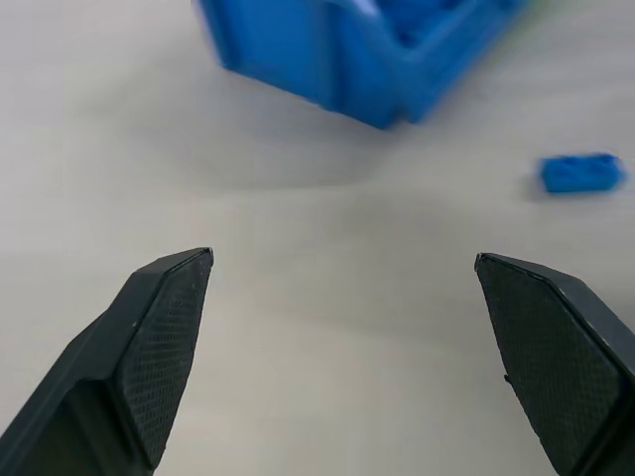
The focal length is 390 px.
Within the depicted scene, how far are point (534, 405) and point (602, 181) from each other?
144mm

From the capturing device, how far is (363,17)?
0.169m

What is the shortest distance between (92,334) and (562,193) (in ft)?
0.630

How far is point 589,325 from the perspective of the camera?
63 mm

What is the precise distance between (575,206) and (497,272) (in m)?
0.112

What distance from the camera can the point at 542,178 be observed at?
0.607 feet

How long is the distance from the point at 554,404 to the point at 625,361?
17 mm

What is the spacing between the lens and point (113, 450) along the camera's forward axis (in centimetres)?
6.1

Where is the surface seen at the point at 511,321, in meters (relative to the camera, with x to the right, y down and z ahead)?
(0.042, 0.018, 0.083)

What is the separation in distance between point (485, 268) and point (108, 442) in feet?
0.283

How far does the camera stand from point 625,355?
0.192ft

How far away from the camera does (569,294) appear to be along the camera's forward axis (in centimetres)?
7.0

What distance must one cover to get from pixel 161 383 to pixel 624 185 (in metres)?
0.204

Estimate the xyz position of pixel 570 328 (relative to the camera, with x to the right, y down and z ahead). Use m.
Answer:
(0.043, 0.015, 0.066)

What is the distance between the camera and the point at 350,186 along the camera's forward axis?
20.2cm

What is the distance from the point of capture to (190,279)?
0.086 meters

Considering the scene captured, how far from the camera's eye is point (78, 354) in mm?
59

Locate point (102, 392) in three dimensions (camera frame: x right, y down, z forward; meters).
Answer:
(-0.032, 0.022, 0.057)
